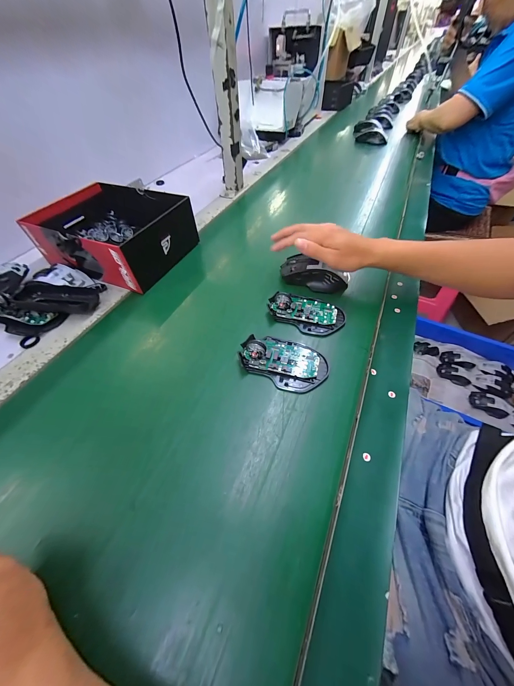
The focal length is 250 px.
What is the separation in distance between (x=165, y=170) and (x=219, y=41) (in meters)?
0.368

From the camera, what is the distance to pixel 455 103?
73.5 centimetres

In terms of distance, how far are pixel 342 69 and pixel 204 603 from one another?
226.6 cm

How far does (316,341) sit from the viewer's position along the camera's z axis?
36.0cm

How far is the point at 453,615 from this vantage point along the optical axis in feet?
0.956

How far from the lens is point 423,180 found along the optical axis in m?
0.692

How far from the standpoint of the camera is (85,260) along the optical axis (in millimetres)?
454

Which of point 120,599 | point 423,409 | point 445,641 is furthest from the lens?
point 423,409

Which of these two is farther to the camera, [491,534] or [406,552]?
[406,552]

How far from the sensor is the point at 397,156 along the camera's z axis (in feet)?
2.887

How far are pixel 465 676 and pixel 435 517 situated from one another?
0.149 meters

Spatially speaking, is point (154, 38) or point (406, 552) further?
point (154, 38)

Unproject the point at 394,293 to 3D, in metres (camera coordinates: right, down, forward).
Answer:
(0.231, -0.083, 0.420)

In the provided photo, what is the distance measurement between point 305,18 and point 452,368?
1.444 metres

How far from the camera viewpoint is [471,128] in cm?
77.6

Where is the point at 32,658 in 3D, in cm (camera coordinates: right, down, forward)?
(-14.1, 19.7, 15.6)

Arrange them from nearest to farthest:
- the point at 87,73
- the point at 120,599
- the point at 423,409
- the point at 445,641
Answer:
the point at 120,599 → the point at 445,641 → the point at 423,409 → the point at 87,73

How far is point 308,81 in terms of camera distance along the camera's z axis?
0.910 meters

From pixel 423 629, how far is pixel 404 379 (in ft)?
0.966

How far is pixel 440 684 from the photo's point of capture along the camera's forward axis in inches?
10.99

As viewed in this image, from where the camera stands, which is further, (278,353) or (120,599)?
(278,353)

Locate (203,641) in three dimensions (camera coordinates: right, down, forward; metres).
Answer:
(-0.040, 0.222, 0.186)

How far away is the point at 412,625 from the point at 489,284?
436 millimetres
